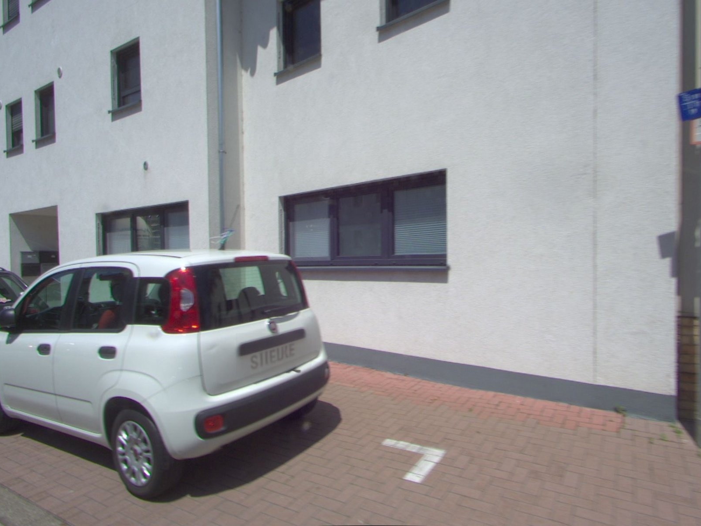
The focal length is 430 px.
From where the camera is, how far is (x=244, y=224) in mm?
7332

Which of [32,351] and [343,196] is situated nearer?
[32,351]

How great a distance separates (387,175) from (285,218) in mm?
2109

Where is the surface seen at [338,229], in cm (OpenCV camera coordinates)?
(-17, -45, 614)

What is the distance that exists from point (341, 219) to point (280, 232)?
114 cm

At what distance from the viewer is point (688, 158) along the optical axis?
346 centimetres

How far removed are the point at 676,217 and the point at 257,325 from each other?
3.46 meters

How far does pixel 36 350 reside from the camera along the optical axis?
338 cm

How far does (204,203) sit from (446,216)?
392 centimetres

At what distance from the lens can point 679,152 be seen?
3.43 metres

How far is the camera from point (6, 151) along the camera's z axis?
11.3 meters

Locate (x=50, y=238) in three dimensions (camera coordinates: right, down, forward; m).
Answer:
(-7.98, -0.63, 11.85)

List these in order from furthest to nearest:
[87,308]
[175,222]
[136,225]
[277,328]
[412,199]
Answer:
1. [136,225]
2. [175,222]
3. [412,199]
4. [87,308]
5. [277,328]

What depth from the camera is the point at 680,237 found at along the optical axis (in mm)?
3426

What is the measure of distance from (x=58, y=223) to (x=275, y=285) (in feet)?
35.7

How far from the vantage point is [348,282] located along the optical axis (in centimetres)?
580

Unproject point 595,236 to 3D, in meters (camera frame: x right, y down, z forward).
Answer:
(2.21, -0.24, 3.79)

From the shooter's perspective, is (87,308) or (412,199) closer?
(87,308)

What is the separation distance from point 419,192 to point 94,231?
22.8 feet

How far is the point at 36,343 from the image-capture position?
3379 mm

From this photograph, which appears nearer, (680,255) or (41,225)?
(680,255)

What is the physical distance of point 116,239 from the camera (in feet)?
29.1

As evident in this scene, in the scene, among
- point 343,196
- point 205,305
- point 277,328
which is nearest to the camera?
point 205,305
